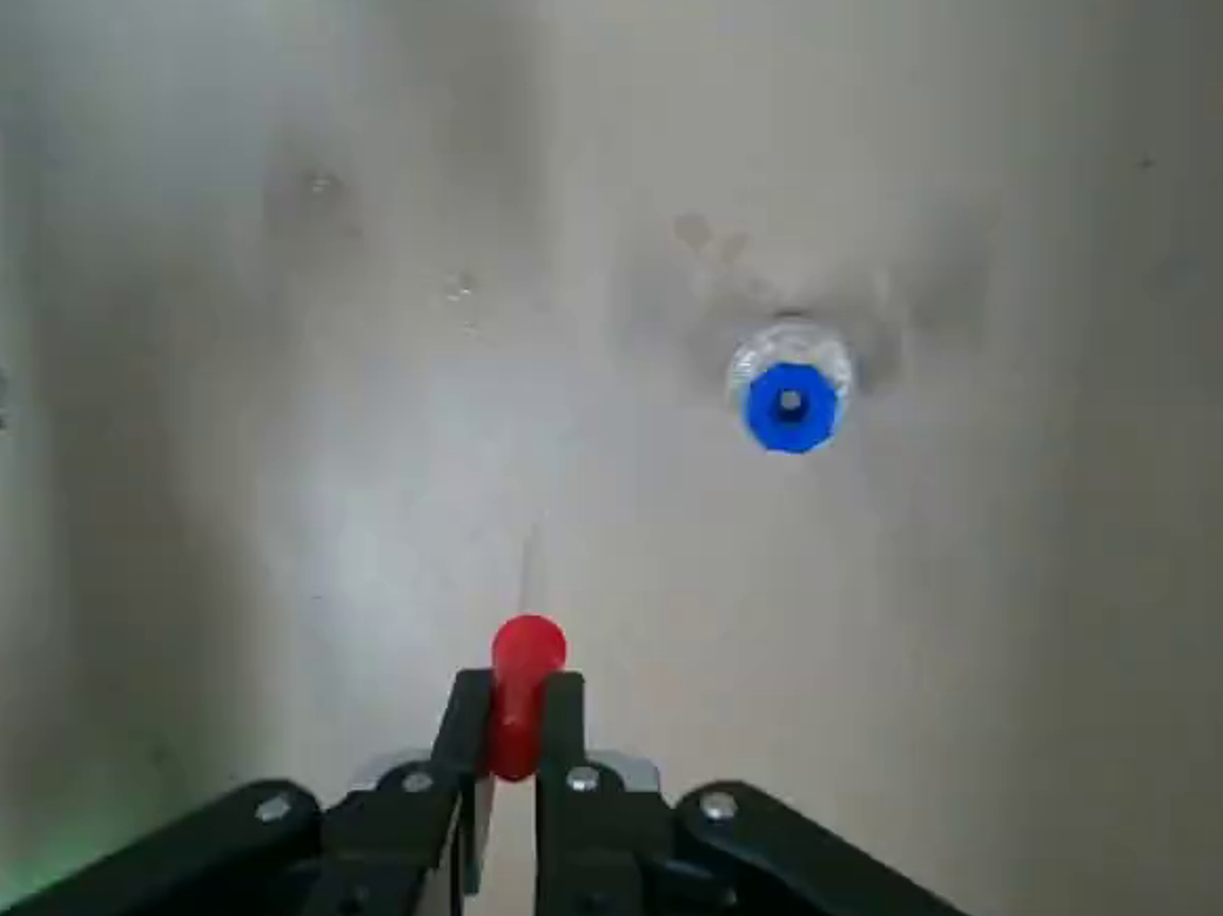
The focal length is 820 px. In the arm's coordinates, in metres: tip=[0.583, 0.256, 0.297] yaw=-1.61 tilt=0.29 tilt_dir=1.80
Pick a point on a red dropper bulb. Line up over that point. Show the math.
Red dropper bulb: pixel (522, 669)
Spot straight below the gripper: (707, 427)
Offset right in the image ≈ 0.001 m
Offset up in the image ≈ 0.010 m, after correcting for the viewing angle (in raw pixels, the point is below the landing spot)
Image right, in the arm's axes = (cos(yaw), sin(yaw)) = (cos(-1.61), sin(-1.61)) = (-0.039, -0.999)
Image up, in the arm's axes = (-sin(yaw), cos(yaw)) = (0.999, -0.039)
Move = offset right * image right + offset up * image up = 0.001 * (-0.039, -0.999) + 0.010 * (0.999, -0.039) = (0.010, -0.001) m
New position = tip + move = (0.583, 0.256) + (0.010, -0.001) = (0.593, 0.255) m
Distance to move = sqrt(0.010^2 + (-0.001)^2) = 0.010 m
Lined up before moving (within 0.02 m)? 0.010 < 0.02, so yes
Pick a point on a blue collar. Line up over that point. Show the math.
Blue collar: pixel (791, 400)
Spot straight below the gripper: (707, 427)
Offset right in the image ≈ 0.044 m
Offset up in the image ≈ 0.031 m
Image right, in the arm's axes = (cos(yaw), sin(yaw)) = (cos(-1.61), sin(-1.61)) = (-0.039, -0.999)
Image up, in the arm's axes = (-sin(yaw), cos(yaw)) = (0.999, -0.039)
Move = offset right * image right + offset up * image up = 0.044 * (-0.039, -0.999) + 0.031 * (0.999, -0.039) = (0.029, -0.045) m
New position = tip + move = (0.583, 0.256) + (0.029, -0.045) = (0.612, 0.211) m
Distance to move = sqrt(0.029^2 + (-0.045)^2) = 0.054 m
Lined up before moving (within 0.02 m)? 0.054 >= 0.02, so no
